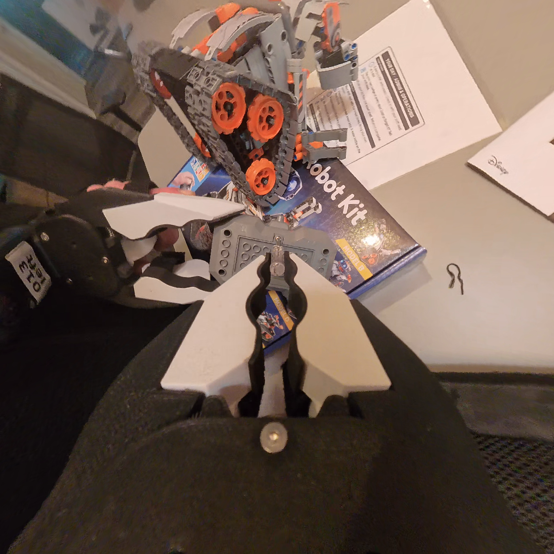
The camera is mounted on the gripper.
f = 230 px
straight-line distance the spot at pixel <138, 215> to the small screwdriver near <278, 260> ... 0.112 meters.
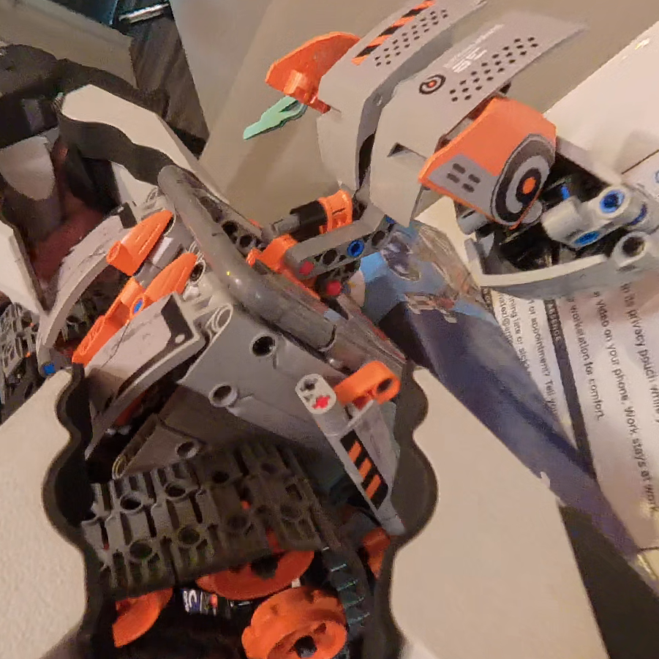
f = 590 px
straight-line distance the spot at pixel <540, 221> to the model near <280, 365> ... 0.074 meters.
